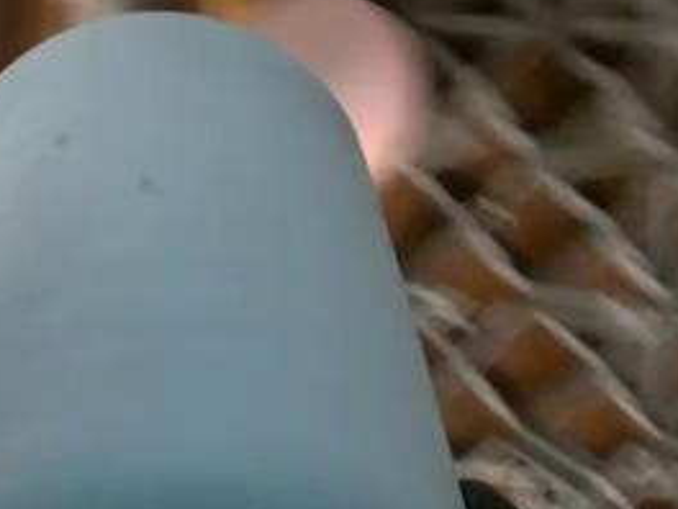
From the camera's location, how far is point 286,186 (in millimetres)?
95

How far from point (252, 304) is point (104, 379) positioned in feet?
0.053

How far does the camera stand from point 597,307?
349mm

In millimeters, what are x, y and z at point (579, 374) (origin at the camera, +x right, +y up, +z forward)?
(89, -46, 348)

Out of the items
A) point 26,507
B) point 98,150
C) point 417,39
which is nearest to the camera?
point 26,507

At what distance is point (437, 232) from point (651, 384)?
0.098m

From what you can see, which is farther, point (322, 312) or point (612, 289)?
point (612, 289)

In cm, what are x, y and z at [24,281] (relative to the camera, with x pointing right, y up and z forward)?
(-3.2, -0.3, 8.0)

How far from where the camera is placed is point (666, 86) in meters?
0.348

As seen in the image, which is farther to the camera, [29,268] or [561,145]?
[561,145]

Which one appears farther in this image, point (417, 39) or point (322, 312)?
point (417, 39)

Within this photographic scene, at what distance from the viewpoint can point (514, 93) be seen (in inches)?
13.56

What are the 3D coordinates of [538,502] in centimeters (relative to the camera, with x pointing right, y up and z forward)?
(7.4, -9.6, 34.5)

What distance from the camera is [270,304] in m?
0.081

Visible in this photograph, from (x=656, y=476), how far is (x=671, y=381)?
0.037 metres

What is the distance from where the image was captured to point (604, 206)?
349 mm

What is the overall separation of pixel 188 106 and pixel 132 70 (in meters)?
0.010

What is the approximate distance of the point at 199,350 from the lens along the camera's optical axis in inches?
2.94

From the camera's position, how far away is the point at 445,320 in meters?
0.345

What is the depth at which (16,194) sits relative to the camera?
0.090 metres

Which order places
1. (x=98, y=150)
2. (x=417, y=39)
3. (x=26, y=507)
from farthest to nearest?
1. (x=417, y=39)
2. (x=98, y=150)
3. (x=26, y=507)

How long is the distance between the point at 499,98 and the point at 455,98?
1.6 centimetres

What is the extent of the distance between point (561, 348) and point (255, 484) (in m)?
0.293
